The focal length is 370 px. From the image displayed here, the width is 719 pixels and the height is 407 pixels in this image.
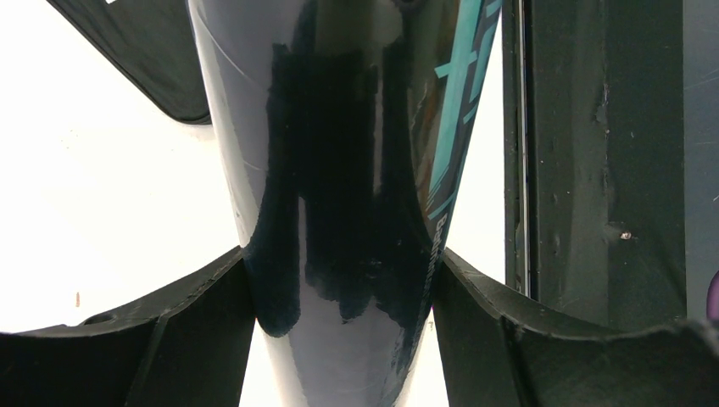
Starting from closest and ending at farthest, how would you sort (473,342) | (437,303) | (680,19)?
(473,342), (437,303), (680,19)

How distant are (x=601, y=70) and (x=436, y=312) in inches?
11.73

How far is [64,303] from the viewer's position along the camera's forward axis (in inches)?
11.28

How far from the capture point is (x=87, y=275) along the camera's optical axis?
28.7 cm

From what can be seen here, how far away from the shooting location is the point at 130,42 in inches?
10.91

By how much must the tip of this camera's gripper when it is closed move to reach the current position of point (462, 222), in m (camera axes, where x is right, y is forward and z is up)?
(0.093, 0.159, 0.005)

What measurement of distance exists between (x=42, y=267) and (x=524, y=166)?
399 millimetres

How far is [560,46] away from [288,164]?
325mm

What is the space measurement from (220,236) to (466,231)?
0.202 metres

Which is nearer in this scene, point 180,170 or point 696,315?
point 180,170

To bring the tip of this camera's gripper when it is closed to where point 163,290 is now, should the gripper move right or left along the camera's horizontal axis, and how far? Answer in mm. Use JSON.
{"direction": "left", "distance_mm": 45}

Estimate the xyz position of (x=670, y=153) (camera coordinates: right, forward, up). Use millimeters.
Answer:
(273, 317, 48)

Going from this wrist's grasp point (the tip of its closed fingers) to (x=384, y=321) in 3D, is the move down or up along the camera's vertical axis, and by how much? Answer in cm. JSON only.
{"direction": "down", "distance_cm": 1.9}

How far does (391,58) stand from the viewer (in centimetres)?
7.1

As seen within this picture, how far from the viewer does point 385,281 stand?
0.351 feet

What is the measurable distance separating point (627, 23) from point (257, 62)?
37.5cm

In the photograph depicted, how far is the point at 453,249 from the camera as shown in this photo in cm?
30.9

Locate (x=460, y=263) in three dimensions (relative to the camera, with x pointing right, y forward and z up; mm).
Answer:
(33, 118, -18)

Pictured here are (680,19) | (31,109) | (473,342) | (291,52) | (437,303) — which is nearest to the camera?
(291,52)

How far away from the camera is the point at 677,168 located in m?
0.317

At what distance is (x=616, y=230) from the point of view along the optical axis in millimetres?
315

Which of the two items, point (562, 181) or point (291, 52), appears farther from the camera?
point (562, 181)

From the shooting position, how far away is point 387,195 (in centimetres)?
9.0

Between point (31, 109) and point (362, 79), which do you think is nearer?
point (362, 79)

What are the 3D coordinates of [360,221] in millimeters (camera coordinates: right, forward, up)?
(1, 91, -3)

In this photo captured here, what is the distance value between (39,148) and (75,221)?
2.46 inches

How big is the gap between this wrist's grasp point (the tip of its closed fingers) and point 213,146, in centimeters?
19.3
